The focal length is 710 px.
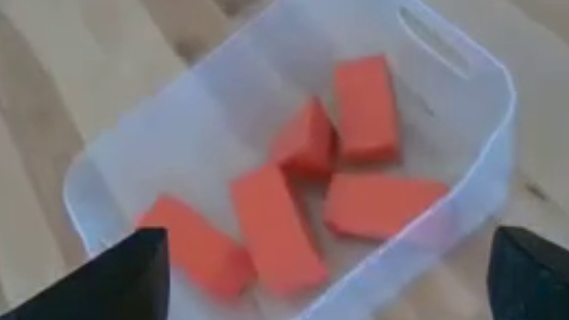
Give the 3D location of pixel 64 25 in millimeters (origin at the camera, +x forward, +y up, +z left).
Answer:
(557, 108, 176)

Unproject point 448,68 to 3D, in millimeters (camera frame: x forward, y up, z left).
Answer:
(408, 53, -94)

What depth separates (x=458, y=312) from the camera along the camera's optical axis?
1.112ft

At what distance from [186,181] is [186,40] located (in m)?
0.126

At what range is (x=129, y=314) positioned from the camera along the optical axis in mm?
85

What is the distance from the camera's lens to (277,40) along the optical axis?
0.383 m

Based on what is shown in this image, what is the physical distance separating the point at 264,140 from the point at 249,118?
2.1cm

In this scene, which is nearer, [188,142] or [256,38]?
[256,38]

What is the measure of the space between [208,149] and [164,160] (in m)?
0.029

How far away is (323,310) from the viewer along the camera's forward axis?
31.7 centimetres

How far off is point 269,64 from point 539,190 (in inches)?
6.16

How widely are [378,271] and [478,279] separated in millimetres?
56

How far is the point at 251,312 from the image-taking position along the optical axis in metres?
0.376

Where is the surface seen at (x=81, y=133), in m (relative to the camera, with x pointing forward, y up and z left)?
(0.489, 0.018, 0.142)

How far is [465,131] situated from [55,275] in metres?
0.261

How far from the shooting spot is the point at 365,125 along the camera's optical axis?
0.385 m

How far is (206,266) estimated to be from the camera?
363 millimetres

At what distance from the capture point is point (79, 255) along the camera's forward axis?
437 millimetres

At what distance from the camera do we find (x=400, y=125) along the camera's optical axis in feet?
1.314
